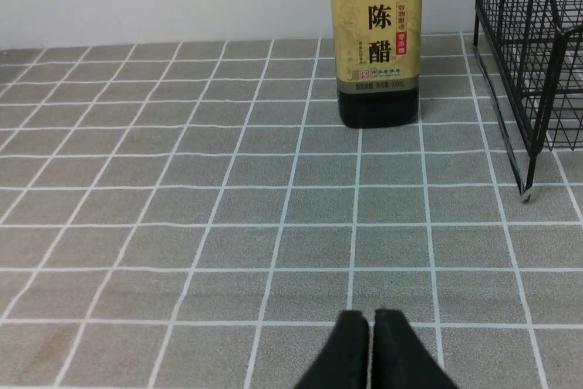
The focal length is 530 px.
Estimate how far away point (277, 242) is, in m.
0.332
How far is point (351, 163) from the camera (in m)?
0.391
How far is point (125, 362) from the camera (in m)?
0.272
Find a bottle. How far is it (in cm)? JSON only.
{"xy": [376, 23], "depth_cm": 36.2}
